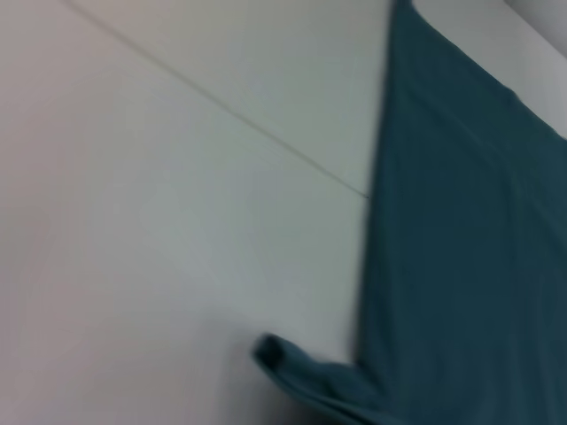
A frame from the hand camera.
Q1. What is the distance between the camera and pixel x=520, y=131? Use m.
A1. 0.584m

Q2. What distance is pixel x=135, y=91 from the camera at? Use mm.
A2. 290mm

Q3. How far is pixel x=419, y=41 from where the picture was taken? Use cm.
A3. 53.6cm

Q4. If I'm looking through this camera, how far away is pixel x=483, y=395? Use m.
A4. 0.337m

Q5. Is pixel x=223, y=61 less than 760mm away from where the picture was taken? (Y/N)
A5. Y

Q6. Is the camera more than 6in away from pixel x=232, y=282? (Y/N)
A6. Y

